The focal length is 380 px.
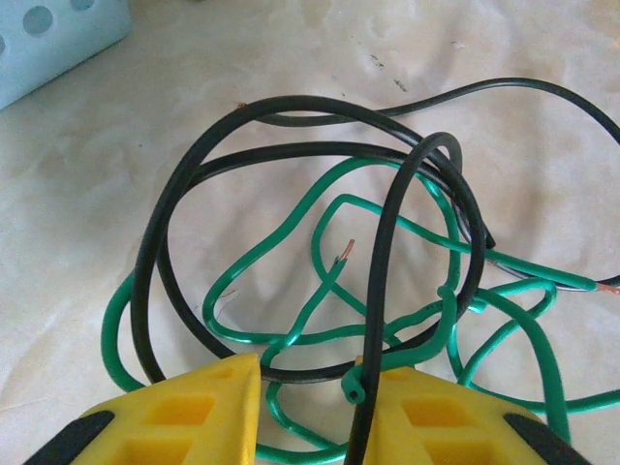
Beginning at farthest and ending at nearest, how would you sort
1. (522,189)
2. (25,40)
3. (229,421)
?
(522,189) → (25,40) → (229,421)

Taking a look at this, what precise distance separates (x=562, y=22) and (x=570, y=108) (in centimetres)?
5.3

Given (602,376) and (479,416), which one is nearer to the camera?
(479,416)

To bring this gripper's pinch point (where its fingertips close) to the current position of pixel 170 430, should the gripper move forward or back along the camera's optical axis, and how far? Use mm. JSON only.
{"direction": "back", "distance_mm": 35}

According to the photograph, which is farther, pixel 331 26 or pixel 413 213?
pixel 331 26

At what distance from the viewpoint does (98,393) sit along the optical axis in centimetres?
9.7

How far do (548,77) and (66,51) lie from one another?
19.2 centimetres

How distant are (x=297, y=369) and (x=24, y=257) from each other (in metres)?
0.083

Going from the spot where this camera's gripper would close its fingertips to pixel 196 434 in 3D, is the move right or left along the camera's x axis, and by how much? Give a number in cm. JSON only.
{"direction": "left", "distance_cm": 1.7}

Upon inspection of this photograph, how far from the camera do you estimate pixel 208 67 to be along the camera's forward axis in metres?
0.139

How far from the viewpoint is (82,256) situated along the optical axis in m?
0.108

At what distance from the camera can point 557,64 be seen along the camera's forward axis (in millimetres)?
173

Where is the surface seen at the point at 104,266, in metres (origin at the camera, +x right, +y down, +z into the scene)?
(-0.057, 0.009, 0.108)

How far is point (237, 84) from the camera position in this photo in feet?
0.453

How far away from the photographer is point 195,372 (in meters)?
0.080

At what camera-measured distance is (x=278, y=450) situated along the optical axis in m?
0.099

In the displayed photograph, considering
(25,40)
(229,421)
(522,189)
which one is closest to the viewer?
(229,421)

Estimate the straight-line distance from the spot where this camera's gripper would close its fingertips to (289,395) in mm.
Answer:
16

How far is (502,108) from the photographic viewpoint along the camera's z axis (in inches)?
6.20

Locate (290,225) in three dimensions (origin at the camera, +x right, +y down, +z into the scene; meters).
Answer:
(-0.004, -0.003, 0.120)

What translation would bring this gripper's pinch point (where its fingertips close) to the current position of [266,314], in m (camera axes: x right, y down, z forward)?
(-0.012, -0.011, 0.018)

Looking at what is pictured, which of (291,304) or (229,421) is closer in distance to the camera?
(229,421)

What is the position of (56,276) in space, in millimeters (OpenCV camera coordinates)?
(-69, 11, 105)

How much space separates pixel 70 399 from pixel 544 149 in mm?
185

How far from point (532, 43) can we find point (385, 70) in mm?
80

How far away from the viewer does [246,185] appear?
12.5cm

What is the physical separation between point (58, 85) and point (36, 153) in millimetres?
26
